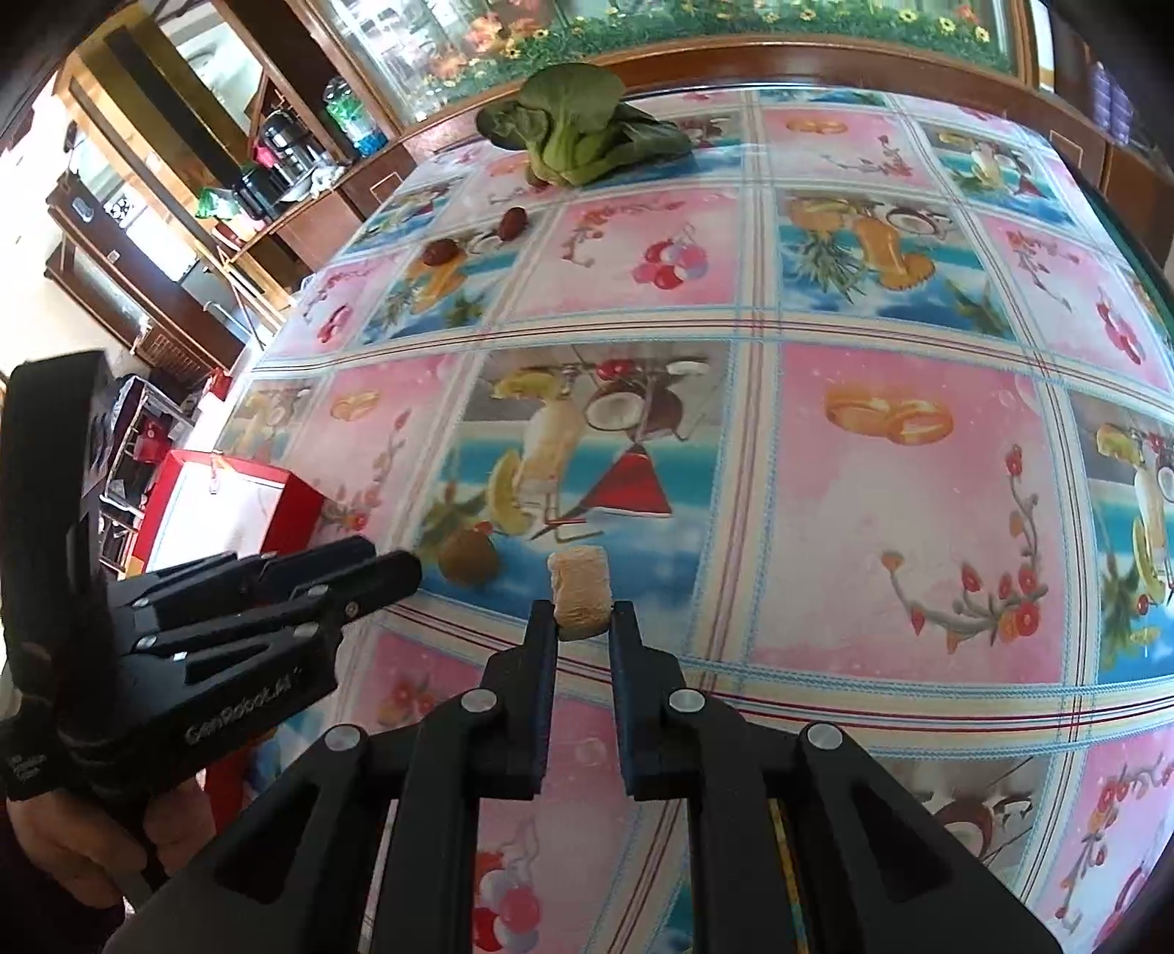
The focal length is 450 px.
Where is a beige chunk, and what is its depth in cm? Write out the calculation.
Location: (580, 581)
Endpoints: (575, 546), (587, 637)
Size in the image = sqrt((587 - 575)^2 + (637 - 546)^2) = 92 px
Physical size ≈ 2.5 cm
Distance = focal length * physical size / size in the image = 450 * 2.5 / 92 = 12.2 cm
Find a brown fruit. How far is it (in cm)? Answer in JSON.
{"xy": [515, 220], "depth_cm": 27.5}
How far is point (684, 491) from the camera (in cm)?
15.5
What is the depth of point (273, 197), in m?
1.045
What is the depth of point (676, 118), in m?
0.293
